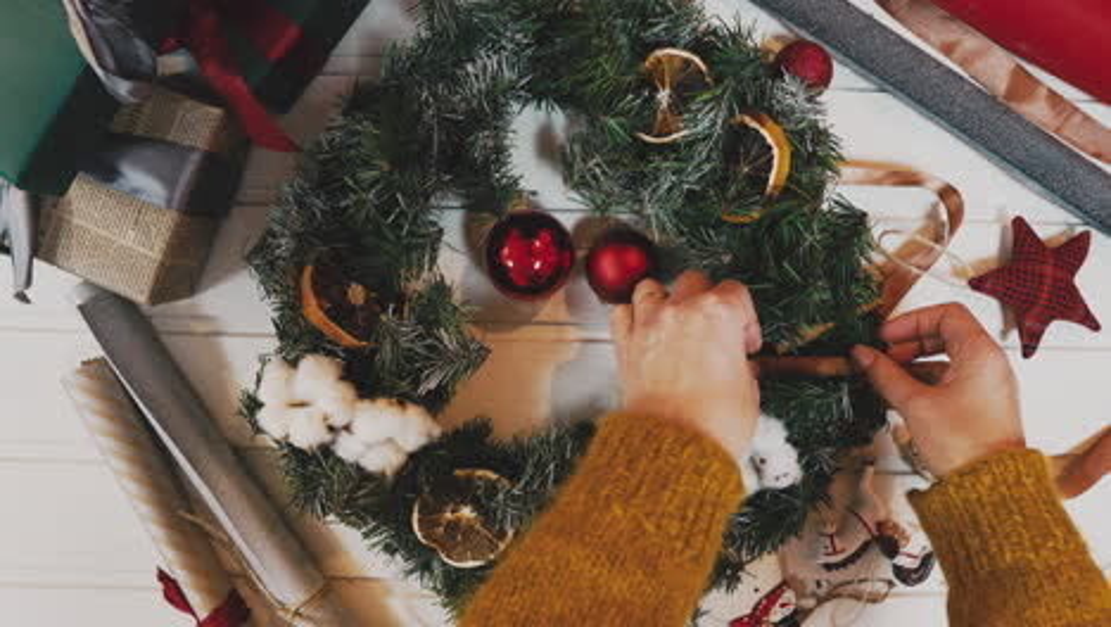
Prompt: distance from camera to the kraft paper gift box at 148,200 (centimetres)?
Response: 65.2 cm

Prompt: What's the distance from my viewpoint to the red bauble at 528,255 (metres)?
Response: 0.644 m

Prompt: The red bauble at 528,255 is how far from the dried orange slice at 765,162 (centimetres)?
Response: 16.1 cm

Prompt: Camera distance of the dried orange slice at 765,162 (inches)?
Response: 23.6 in

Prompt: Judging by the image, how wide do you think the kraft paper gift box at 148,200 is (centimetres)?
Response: 9.7 cm

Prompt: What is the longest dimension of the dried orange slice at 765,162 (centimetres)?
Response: 6.1 cm

